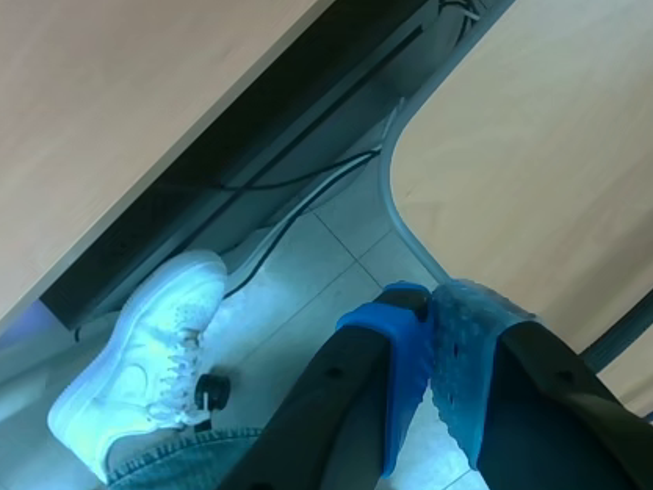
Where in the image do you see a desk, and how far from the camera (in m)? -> <58, 85>, 0.424 metres
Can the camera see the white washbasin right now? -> no
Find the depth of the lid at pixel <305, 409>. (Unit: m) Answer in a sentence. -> No lid in view, so I can't say.
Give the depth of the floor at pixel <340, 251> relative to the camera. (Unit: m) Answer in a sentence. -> Along the camera's viewing axis, the floor at pixel <340, 251> is 1.177 metres out.
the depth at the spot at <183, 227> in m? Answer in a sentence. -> In camera coordinates, the spot at <183, 227> has a depth of 0.632 metres.
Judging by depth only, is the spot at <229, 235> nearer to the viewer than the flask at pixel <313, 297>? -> I can't find the flask in this picture.
